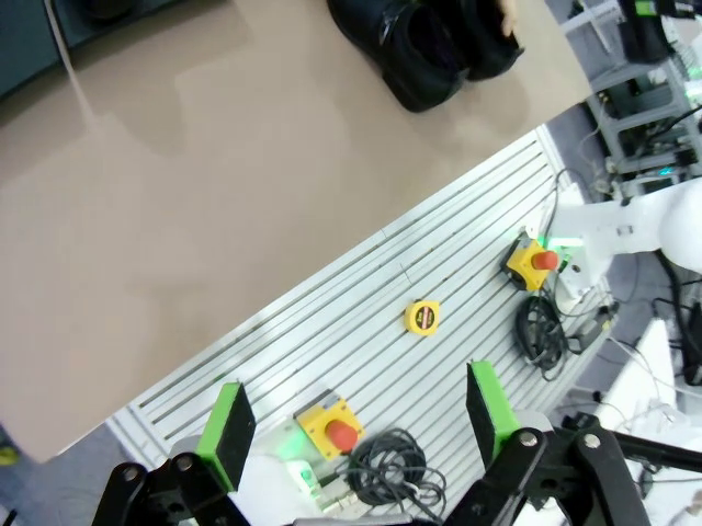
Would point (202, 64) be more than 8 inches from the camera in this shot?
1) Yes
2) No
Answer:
1
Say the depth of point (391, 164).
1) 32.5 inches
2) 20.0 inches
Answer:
2
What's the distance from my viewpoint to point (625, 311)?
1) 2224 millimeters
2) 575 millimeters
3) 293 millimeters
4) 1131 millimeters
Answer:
1
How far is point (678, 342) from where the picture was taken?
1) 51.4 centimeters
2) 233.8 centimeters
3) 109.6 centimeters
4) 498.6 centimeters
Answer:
2
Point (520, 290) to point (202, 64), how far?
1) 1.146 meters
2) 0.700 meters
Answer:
2
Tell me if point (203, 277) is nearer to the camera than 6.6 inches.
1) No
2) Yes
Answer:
1
